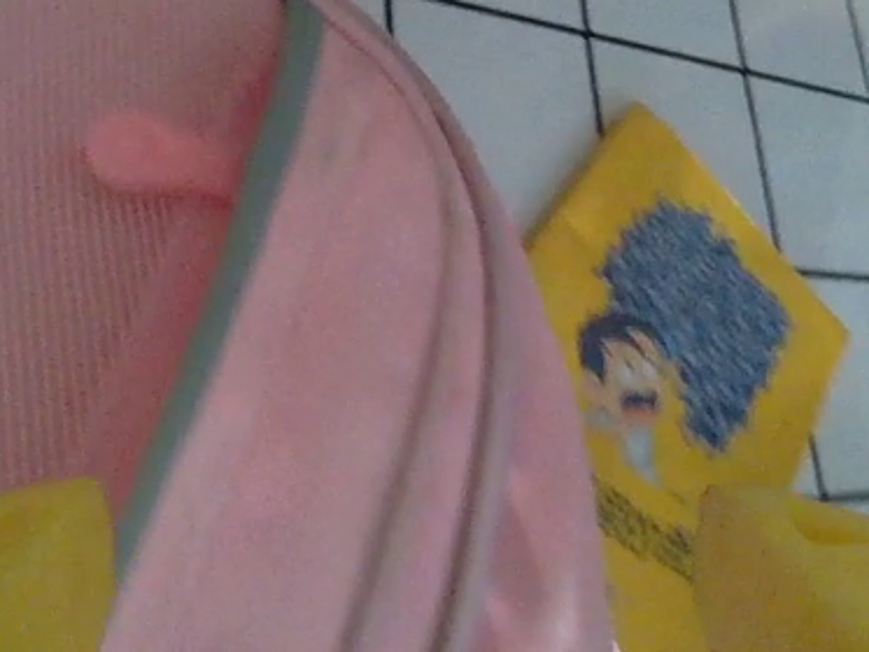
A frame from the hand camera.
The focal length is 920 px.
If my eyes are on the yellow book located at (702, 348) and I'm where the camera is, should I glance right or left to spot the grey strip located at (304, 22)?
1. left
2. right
1

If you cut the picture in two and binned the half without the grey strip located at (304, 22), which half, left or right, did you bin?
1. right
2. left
1

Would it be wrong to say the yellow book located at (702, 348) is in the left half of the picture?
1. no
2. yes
2

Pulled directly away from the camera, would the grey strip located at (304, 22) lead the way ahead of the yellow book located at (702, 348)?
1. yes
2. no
2

